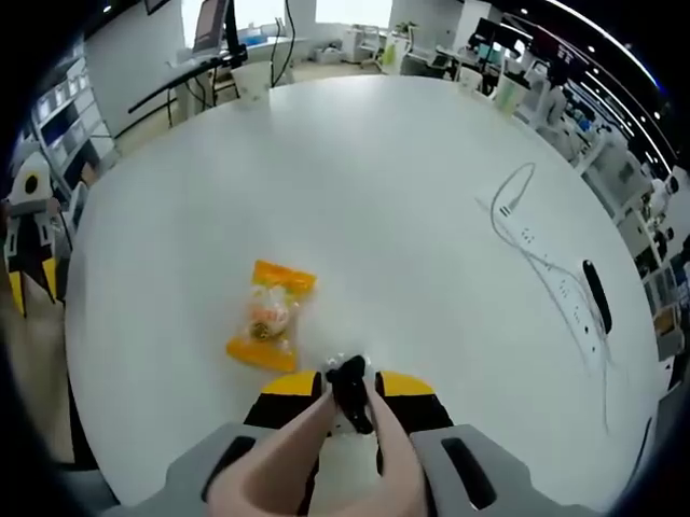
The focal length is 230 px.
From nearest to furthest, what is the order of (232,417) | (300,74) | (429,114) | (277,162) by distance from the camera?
1. (232,417)
2. (277,162)
3. (429,114)
4. (300,74)

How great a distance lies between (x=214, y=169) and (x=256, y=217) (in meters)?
0.113

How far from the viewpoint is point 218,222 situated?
0.622 ft

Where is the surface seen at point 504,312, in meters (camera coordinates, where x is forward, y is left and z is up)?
(0.168, -0.139, -0.041)

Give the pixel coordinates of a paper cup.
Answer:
[251, 78]

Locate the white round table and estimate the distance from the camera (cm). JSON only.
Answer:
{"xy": [410, 194], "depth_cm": 22.1}

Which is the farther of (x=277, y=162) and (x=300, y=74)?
(x=300, y=74)

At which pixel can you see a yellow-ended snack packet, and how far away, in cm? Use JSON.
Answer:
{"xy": [270, 315], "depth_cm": 13.9}

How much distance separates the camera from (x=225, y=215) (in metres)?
0.193

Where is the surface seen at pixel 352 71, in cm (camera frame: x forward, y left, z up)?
(260.2, -4.7, 306.8)

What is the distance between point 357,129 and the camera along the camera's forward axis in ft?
0.910

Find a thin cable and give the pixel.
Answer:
(520, 248)

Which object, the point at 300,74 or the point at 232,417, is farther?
the point at 300,74

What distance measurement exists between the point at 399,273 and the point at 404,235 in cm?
3.8

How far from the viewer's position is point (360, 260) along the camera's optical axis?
181 mm

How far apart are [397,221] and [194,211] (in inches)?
8.13

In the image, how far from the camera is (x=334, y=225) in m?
0.195

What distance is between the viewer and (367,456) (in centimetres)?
11.3

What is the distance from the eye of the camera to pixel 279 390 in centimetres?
8.1

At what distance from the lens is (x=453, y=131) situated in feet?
1.021

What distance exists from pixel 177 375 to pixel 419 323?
0.633 feet
